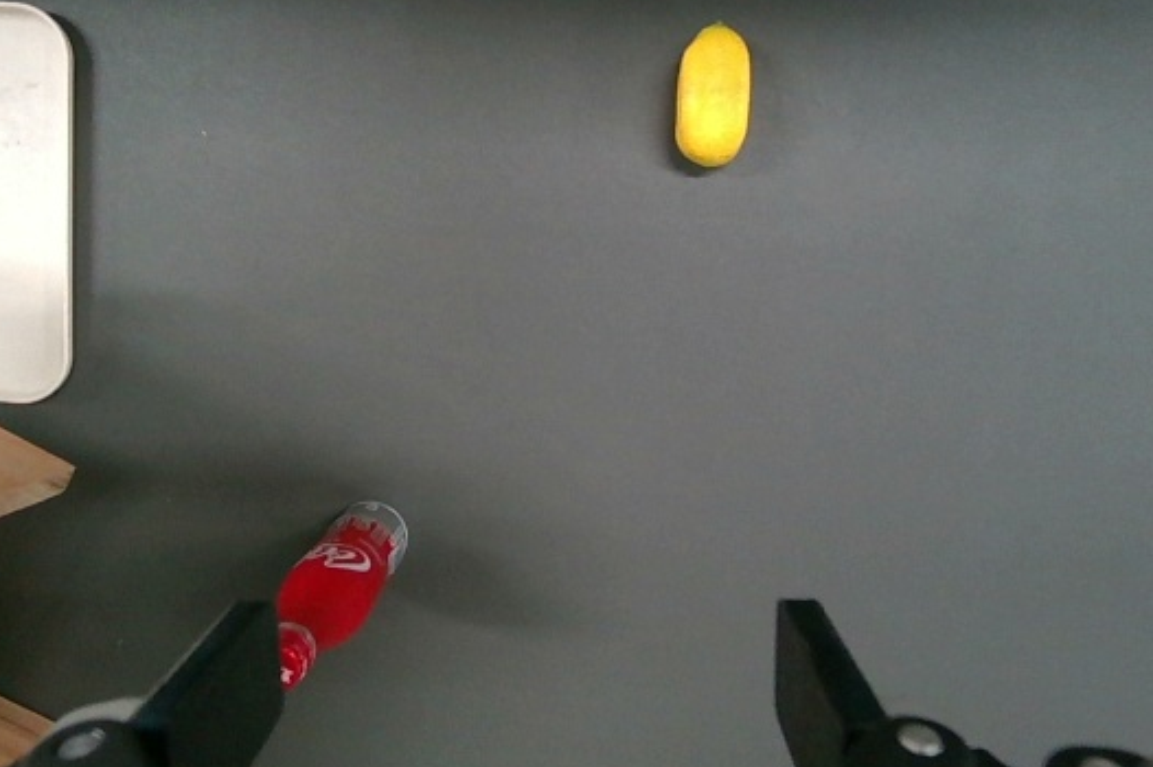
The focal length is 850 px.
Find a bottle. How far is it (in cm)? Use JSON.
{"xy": [329, 590], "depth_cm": 46.9}
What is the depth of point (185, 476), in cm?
59.9
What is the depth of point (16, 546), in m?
0.604
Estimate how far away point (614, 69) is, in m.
0.567
